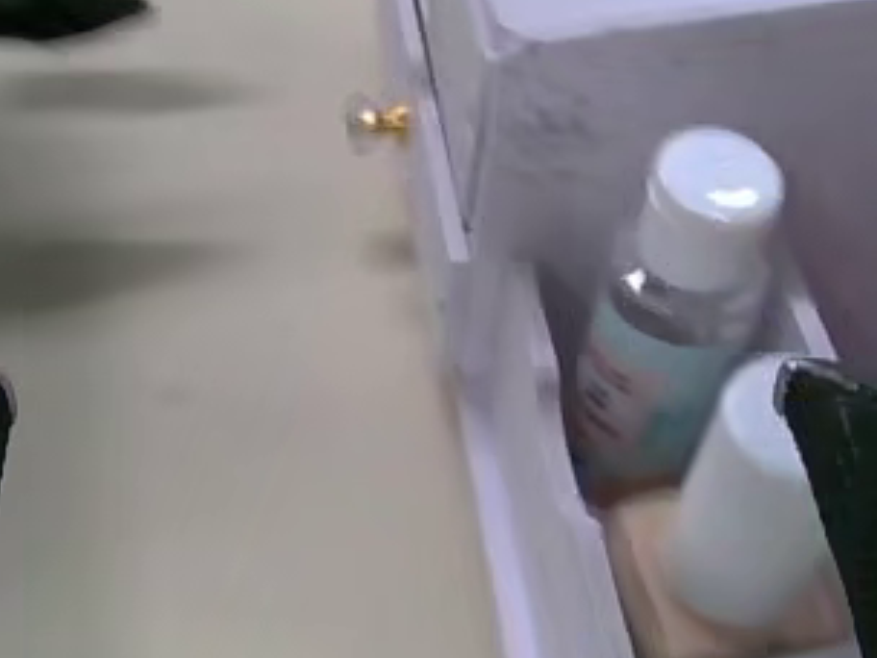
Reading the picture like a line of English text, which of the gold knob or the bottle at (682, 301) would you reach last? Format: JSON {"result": "the bottle"}
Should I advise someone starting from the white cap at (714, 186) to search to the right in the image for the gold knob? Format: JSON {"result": "no"}
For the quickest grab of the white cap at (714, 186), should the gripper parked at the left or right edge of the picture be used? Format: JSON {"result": "right"}
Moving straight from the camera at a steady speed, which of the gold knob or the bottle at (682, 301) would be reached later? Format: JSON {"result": "the gold knob"}
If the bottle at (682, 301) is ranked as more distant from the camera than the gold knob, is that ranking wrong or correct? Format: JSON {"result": "wrong"}
